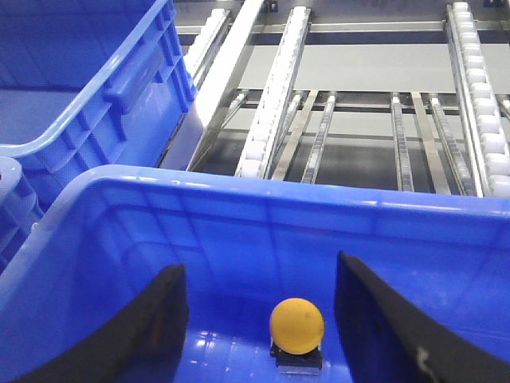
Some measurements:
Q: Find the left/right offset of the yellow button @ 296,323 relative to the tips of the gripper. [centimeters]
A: 2.8 cm right
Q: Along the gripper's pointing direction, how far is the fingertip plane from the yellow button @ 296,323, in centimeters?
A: 11.9 cm
